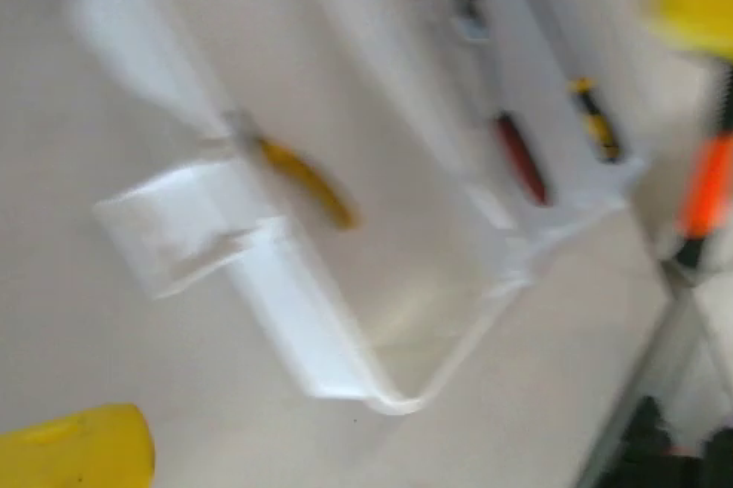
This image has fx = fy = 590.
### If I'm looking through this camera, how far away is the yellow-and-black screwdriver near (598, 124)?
38.1 centimetres

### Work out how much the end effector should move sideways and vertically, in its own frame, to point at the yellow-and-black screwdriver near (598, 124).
right by 10.3 centimetres and down by 3.9 centimetres

